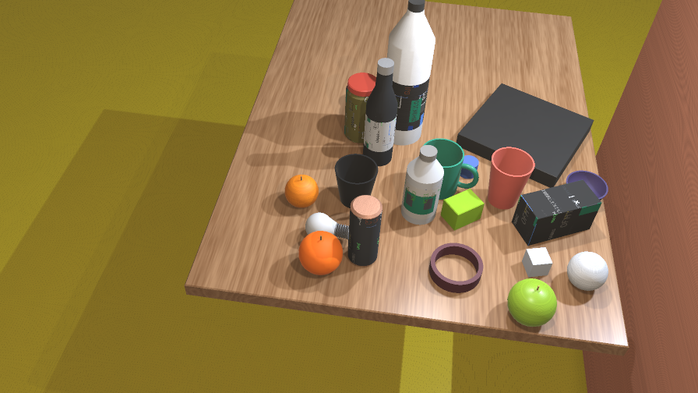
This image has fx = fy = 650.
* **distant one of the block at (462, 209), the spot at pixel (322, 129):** spot at pixel (322, 129)
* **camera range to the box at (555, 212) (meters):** 1.15
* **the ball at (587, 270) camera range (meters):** 1.09
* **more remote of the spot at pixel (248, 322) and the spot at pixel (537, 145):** spot at pixel (248, 322)
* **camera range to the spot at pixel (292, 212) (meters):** 1.23
